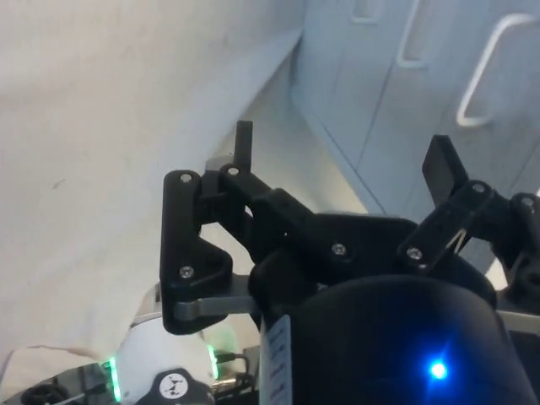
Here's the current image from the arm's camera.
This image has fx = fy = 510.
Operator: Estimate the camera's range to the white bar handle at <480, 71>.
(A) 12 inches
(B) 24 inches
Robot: (A)
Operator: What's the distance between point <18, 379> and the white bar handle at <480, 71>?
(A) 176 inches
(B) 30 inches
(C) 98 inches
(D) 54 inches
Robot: (B)
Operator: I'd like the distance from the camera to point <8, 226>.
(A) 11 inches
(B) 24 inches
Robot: (B)
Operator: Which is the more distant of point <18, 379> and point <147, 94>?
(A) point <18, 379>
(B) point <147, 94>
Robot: (A)
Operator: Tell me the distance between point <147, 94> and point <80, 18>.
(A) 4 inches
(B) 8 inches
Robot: (A)
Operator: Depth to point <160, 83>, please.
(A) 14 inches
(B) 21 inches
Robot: (B)
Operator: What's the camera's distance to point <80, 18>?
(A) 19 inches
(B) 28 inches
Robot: (A)
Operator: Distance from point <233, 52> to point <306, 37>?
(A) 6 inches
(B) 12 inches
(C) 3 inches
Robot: (C)
